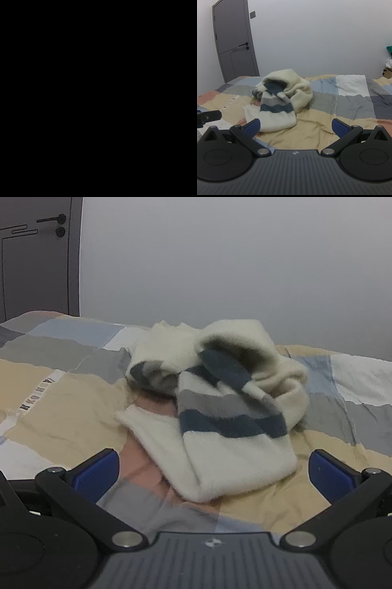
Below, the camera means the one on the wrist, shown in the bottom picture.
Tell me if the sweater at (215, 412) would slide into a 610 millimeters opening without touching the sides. Yes.
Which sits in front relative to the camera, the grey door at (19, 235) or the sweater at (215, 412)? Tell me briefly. The sweater is nearer.
